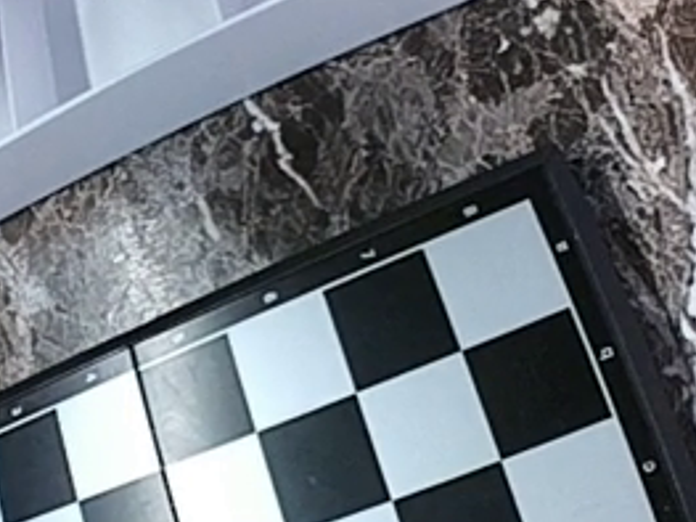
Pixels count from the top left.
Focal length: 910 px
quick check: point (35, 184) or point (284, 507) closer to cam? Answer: point (284, 507)
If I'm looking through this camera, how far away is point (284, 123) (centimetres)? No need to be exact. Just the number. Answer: 30
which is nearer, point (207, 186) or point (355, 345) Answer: point (355, 345)
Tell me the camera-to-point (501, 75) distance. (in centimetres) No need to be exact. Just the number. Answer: 28
